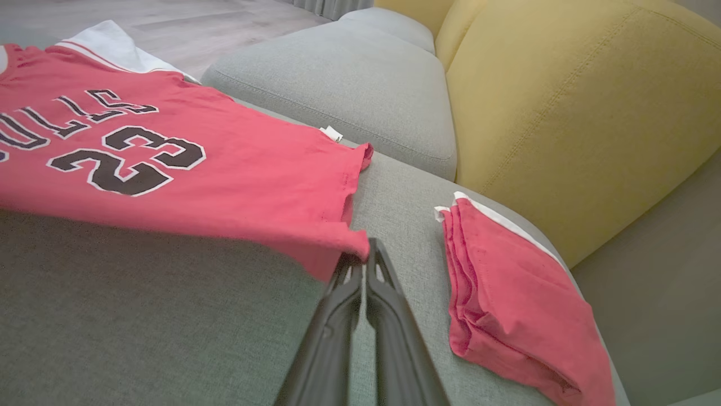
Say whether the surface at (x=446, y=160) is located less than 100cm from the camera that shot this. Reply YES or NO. YES
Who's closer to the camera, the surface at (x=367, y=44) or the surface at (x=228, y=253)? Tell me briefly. The surface at (x=228, y=253).
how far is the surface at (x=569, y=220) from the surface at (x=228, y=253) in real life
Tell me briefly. It comes to 57.6cm.
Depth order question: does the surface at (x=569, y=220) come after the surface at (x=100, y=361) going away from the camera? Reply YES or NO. YES
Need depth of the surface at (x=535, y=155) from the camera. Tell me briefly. The camera is 45.8cm from the surface at (x=535, y=155).
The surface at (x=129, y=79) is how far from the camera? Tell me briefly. I'd say 29.9cm.
